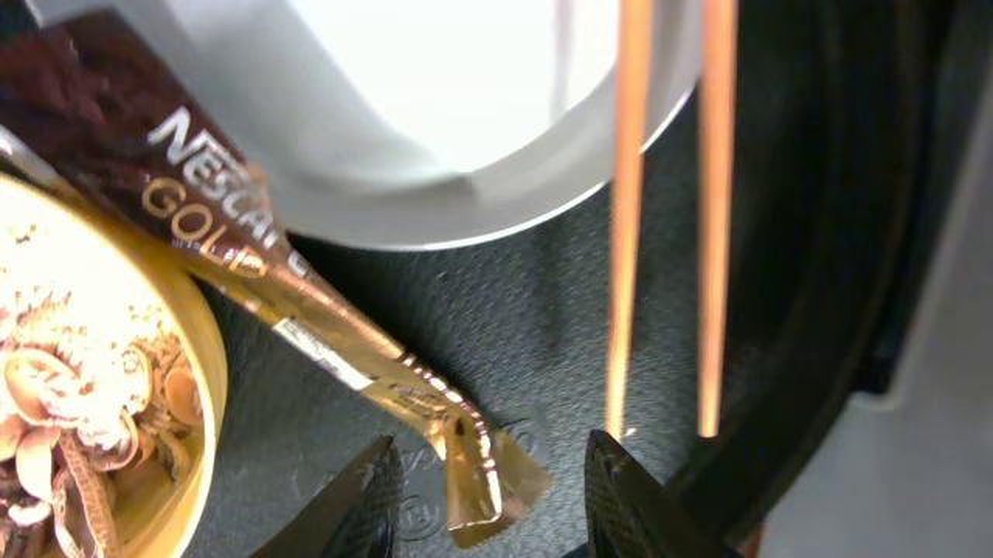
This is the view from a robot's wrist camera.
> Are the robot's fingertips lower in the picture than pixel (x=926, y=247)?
Yes.
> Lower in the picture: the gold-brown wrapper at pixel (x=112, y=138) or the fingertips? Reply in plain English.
In the picture, the fingertips appear lower than the gold-brown wrapper at pixel (x=112, y=138).
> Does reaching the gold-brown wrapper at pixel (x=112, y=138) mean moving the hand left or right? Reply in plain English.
Compared with the jaws, the gold-brown wrapper at pixel (x=112, y=138) is off to the left.
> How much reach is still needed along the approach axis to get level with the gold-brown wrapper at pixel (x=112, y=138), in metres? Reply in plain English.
Moving straight along its axis, the tool tip reaches the level of the gold-brown wrapper at pixel (x=112, y=138) after 0.039 metres.
